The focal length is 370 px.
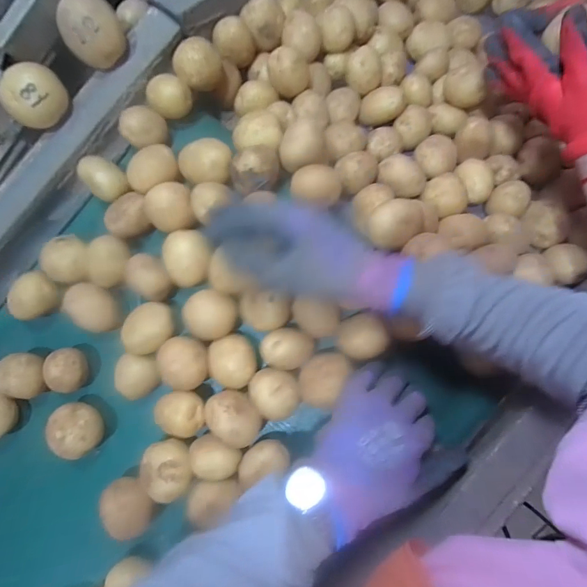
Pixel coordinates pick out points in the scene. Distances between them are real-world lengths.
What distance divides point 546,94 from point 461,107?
151 mm

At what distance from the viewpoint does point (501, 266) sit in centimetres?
40.7

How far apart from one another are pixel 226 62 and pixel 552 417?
1.638 ft

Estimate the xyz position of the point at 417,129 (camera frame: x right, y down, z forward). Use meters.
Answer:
(0.154, -0.203, 0.470)

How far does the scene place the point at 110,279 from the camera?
40.3cm

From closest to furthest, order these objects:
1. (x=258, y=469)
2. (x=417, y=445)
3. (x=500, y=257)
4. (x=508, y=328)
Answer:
(x=508, y=328) → (x=417, y=445) → (x=258, y=469) → (x=500, y=257)

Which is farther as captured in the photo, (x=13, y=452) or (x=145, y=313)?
(x=13, y=452)

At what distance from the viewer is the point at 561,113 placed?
0.34 metres

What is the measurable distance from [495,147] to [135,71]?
0.44m

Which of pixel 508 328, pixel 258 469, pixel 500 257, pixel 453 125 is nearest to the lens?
pixel 508 328

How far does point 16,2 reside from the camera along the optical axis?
35.9 cm

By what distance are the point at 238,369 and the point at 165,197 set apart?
7.45 inches

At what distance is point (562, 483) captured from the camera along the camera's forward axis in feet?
0.74

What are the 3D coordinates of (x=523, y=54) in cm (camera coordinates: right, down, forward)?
(21.0, -21.8, 34.7)

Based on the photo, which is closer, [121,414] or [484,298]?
[484,298]

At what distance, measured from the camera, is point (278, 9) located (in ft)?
1.50

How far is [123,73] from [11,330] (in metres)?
0.32

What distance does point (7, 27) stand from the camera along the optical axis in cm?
35.8

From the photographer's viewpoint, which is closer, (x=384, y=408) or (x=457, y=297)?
(x=457, y=297)

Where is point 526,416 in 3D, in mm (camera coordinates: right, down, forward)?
(203, 108, 323)

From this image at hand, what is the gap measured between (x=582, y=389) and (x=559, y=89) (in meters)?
0.26

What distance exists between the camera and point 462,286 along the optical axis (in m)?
0.28

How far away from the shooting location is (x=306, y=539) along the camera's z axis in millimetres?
274
